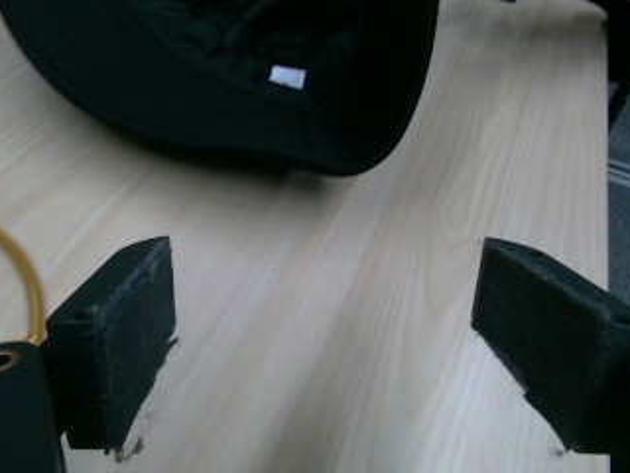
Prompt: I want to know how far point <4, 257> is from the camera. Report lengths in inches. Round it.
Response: 7 in.

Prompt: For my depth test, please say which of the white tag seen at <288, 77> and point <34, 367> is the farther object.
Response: The white tag seen at <288, 77>.

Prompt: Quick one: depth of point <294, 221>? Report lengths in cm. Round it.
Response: 21 cm.

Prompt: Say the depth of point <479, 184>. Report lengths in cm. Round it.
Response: 23 cm.

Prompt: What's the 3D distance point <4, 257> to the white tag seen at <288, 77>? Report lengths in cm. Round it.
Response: 19 cm.

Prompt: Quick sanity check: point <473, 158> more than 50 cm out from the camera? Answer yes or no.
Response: No.

